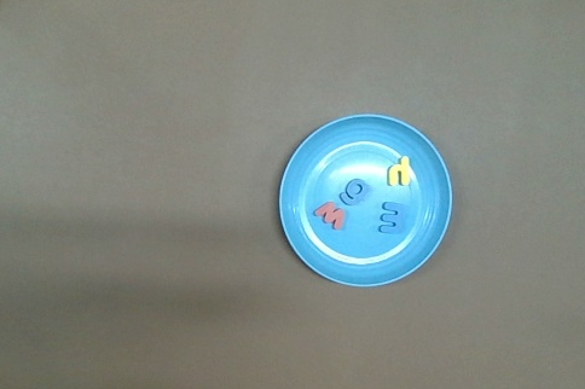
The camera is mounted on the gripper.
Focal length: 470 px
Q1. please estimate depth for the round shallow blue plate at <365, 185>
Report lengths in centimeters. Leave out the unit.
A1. 55

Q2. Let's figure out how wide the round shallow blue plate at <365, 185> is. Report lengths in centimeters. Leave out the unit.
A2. 20

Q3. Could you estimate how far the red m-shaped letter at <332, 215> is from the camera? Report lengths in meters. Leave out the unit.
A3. 0.56

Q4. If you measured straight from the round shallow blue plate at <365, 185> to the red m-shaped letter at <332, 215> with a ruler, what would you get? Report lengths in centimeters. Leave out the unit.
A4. 5

